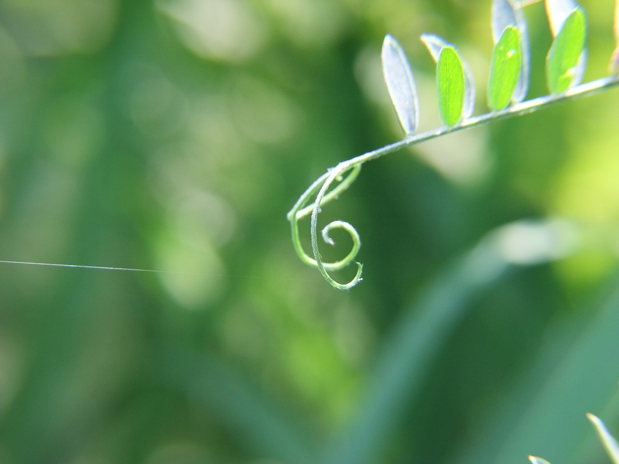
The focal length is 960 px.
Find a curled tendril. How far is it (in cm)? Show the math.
Pixel: (342, 225)
Opposite edges: (326, 172), (329, 282)
Apparent size = √((329 - 326)² + (282 - 172)²) = 110 px
Physical size ≈ 1.5 cm
Distance from the camera = focal length · physical size / apparent size = 960 · 1.5 / 110 = 13.1 cm
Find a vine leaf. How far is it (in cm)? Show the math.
Pixel: (400, 83)
Opposite edges: (387, 34), (411, 133)
Apparent size = √((411 - 387)² + (133 - 34)²) = 102 px
Physical size ≈ 1.4 cm
Distance from the camera = focal length · physical size / apparent size = 960 · 1.4 / 102 = 13.2 cm
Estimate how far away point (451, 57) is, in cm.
12.6
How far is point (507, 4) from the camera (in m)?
0.14
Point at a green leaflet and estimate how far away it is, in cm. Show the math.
Pixel: (566, 52)
Opposite edges: (552, 93), (580, 7)
Apparent size = √((580 - 552)² + (93 - 7)²) = 90 px
Physical size ≈ 1.3 cm
Distance from the camera = focal length · physical size / apparent size = 960 · 1.3 / 90 = 13.9 cm
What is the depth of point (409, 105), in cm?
13.4
